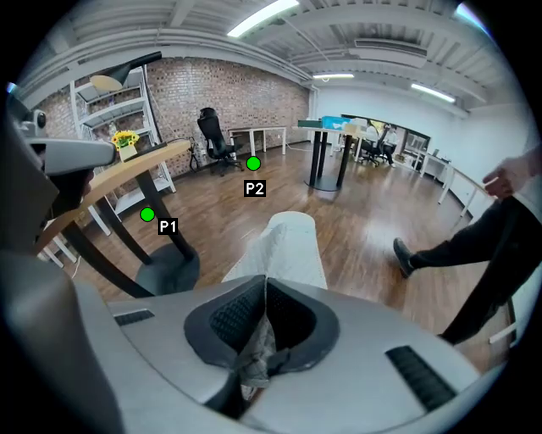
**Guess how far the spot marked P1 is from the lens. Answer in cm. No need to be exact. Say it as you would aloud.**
One hundred thirty-eight centimetres

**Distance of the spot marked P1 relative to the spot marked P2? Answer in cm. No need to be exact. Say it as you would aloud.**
Two hundred twenty-two centimetres

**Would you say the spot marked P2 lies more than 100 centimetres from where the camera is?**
Yes

